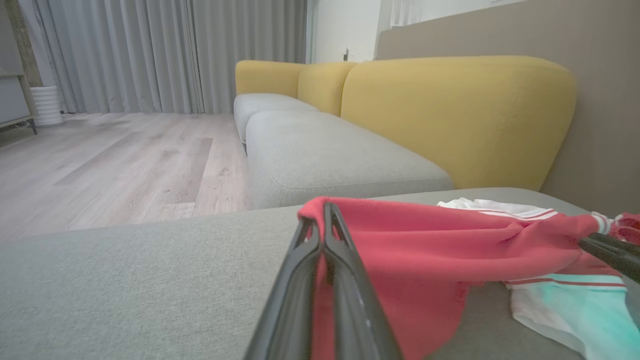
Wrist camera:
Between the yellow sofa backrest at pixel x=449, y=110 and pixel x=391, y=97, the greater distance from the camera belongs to pixel x=391, y=97.
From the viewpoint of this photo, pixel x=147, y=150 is 174.3 cm away.
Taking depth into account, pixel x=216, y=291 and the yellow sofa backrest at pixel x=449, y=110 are 85.2 cm apart.
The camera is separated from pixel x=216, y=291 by 23.6 cm.
